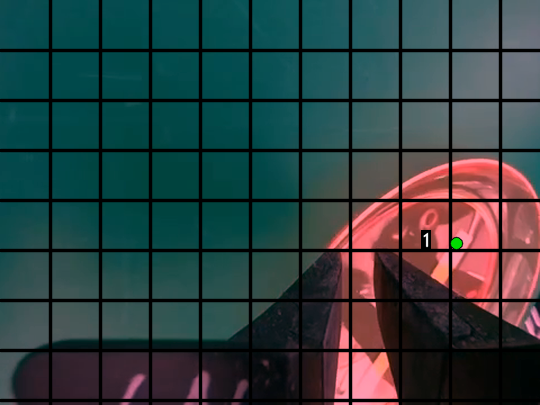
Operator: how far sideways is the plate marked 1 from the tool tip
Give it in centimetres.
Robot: Estimate: 5 cm right.
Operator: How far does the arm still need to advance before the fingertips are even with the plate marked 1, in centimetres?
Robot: Roughly 6 cm ahead of the tips.
